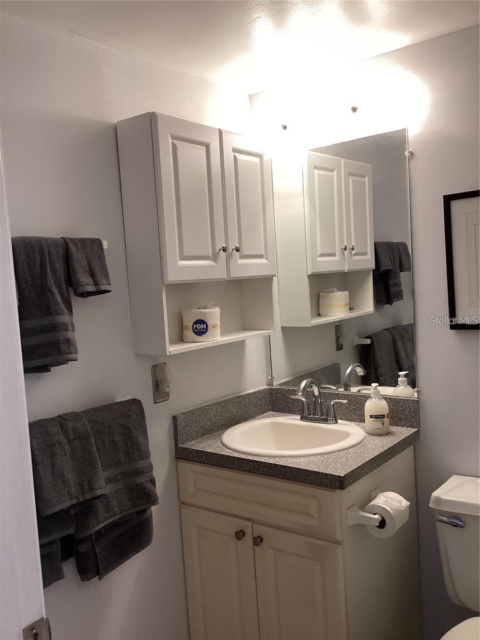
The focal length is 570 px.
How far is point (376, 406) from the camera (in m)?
1.911
